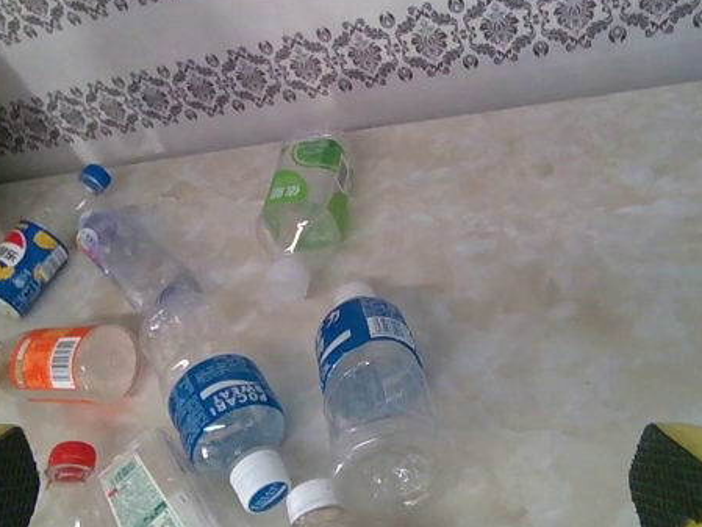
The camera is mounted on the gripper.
With only leftward moves allowed in the camera's view, which of the green-labelled bottle @ (x=305, y=193) or the orange-labelled bottle @ (x=60, y=362) should be moved to close the gap between them?
A) the orange-labelled bottle B) the green-labelled bottle
Answer:
B) the green-labelled bottle
A lid slides in horizontally and hides the orange-labelled bottle @ (x=60, y=362) only after hiding the green-labelled bottle @ (x=305, y=193). From which side of the image does it enter: right or left?
A) left B) right
Answer:
B) right
